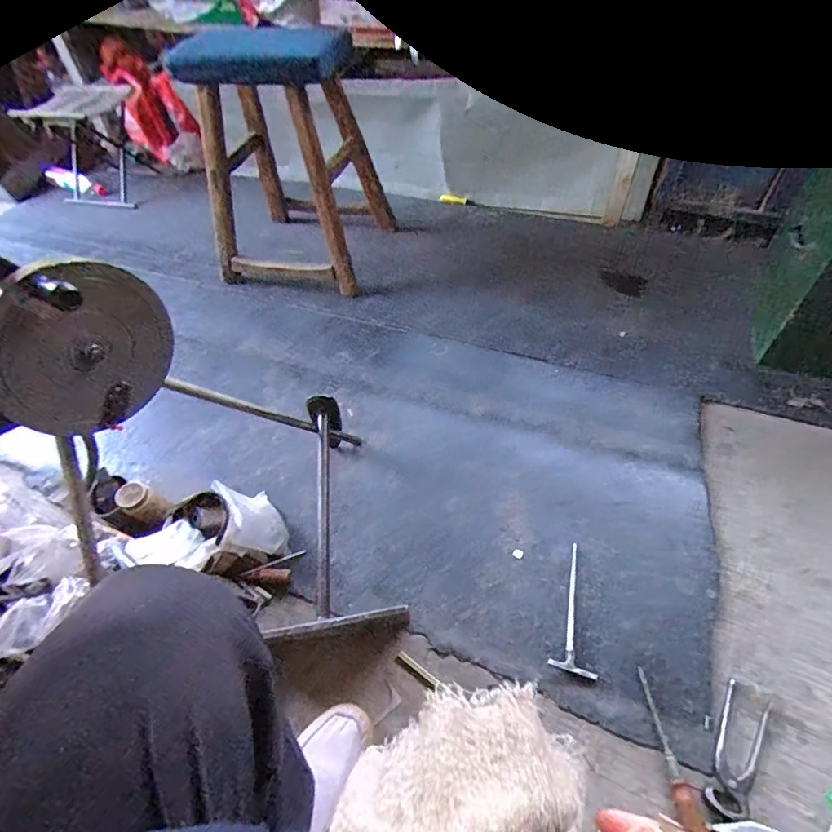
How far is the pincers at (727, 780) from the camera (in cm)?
59.8
